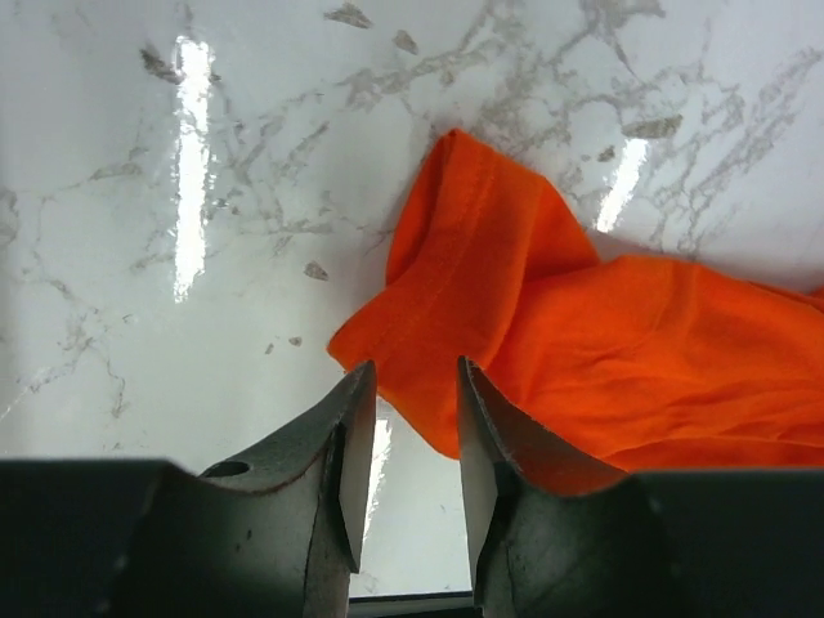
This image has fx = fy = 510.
From the tips of the fingers, how far is it to the orange cloth at (657, 361)?
13.1 cm
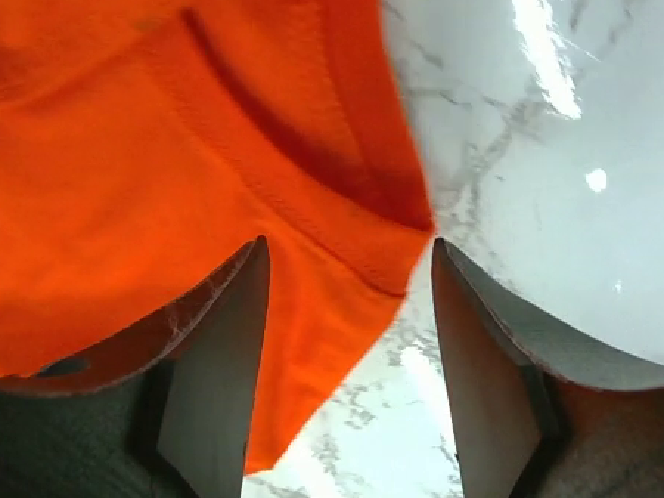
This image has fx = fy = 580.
From the tips of the fingers, how far is it to the orange cloth at (137, 87)?
8.1 cm
